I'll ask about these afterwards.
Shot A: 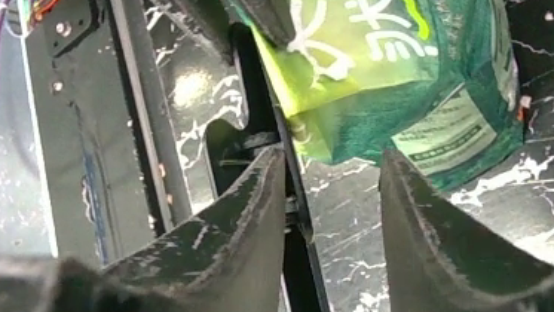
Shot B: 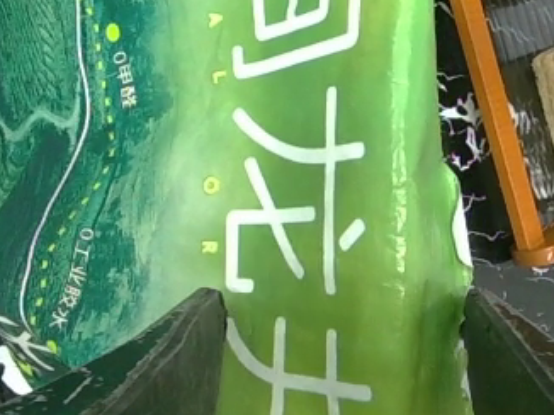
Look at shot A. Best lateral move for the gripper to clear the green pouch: left.
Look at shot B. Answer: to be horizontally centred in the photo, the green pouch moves right.
